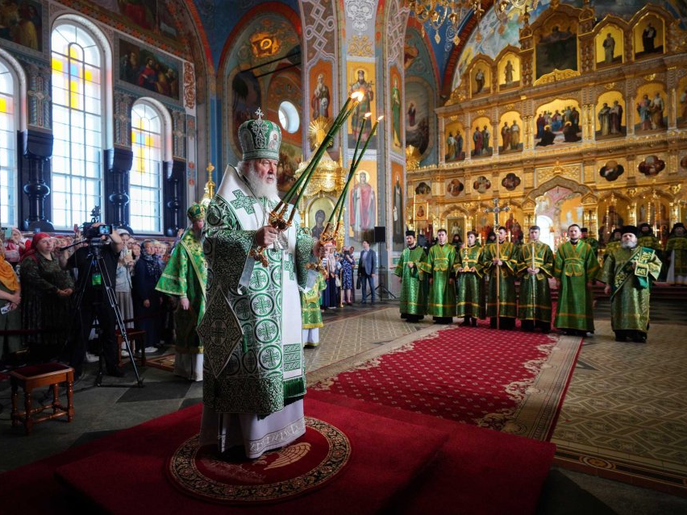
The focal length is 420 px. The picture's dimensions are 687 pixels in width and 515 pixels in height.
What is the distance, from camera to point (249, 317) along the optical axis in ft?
8.11

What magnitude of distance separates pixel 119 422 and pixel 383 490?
2490 millimetres

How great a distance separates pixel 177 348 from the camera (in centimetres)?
489

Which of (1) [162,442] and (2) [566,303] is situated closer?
(1) [162,442]

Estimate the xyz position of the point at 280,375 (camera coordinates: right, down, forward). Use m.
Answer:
(-0.38, 0.70, 2.51)

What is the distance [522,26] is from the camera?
21815mm

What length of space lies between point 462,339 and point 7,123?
12649 millimetres

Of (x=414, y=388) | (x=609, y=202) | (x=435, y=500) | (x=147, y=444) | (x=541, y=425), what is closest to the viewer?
(x=435, y=500)

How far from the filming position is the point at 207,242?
2504mm

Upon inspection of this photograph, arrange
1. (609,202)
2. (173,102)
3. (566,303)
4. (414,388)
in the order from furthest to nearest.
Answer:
(609,202) > (173,102) > (566,303) > (414,388)

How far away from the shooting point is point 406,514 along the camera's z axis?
2.25 metres

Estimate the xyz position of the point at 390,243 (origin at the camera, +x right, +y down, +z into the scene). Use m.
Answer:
(1.53, -0.45, 13.88)

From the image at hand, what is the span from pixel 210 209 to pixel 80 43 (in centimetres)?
1410

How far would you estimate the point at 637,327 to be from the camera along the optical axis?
22.4 ft

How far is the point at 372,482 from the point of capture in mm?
2315

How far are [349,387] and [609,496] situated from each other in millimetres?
2476

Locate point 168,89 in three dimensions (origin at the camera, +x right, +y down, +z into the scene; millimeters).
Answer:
(-6385, -6128, 15240)

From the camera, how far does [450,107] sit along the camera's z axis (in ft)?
76.1

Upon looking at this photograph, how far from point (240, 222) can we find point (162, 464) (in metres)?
1.55

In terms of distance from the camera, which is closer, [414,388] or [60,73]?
[414,388]

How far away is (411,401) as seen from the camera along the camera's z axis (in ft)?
13.3

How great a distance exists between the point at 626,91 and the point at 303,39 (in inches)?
590

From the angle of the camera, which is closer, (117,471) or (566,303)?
(117,471)
